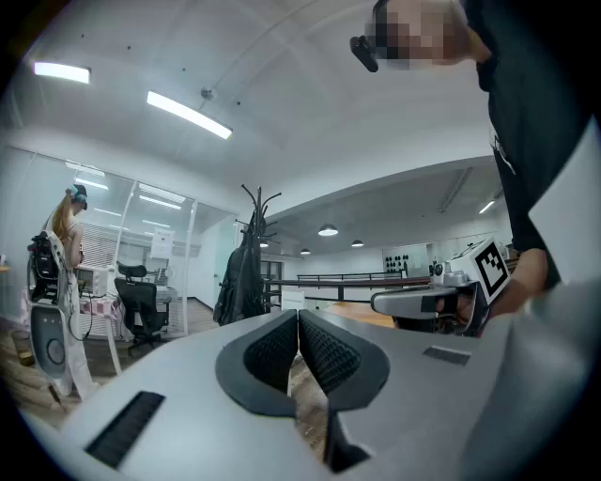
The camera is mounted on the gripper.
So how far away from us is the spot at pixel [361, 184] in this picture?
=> 1.68 metres.
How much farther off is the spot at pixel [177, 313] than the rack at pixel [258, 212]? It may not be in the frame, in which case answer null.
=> 0.72 metres.
